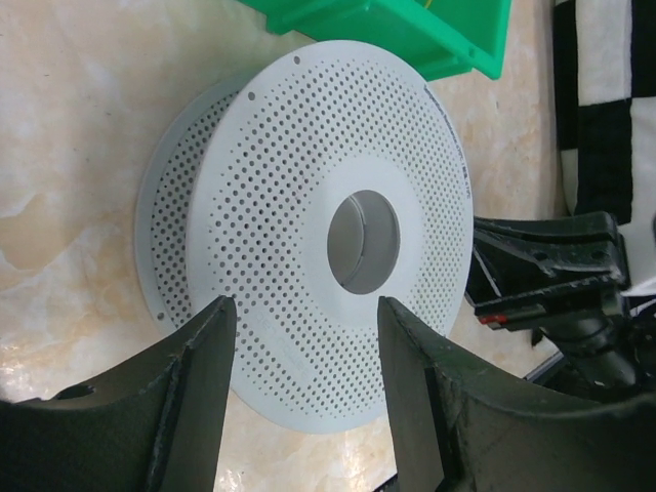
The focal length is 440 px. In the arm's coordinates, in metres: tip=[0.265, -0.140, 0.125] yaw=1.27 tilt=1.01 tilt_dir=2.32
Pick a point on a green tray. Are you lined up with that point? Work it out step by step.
Green tray: pixel (445, 35)
Spot straight below the gripper: (177, 274)
Gap right in the image ≈ 0.116 m
Gap up in the image ≈ 0.128 m
Image right, in the arm's axes = (cos(yaw), sin(yaw)) = (cos(1.27), sin(1.27)) = (0.296, 0.955)
Image up, in the arm's axes = (-sin(yaw), cos(yaw)) = (-0.955, 0.296)
Move = gap right · image right + gap up · image up = 0.116 · (0.296, 0.955) + 0.128 · (-0.955, 0.296) = (-0.088, 0.149) m
Target = tip + move = (0.265, -0.140) + (-0.088, 0.149) = (0.177, 0.009) m
Distance to move = √((-0.088)² + 0.149²) = 0.173 m
Lined up (within 0.02 m)? 0.173 ≥ 0.02, so no
